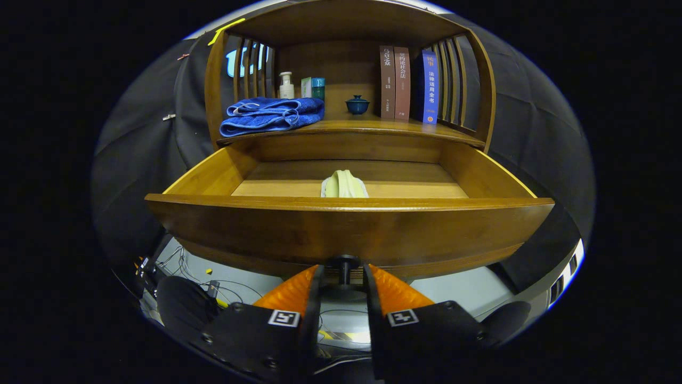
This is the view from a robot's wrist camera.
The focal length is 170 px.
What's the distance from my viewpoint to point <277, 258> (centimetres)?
14.3

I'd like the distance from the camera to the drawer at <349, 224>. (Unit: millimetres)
113

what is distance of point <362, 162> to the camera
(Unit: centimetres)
40.3

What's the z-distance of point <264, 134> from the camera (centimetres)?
25.5

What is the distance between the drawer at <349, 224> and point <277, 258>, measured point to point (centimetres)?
8.4

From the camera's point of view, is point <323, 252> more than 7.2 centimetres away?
Yep

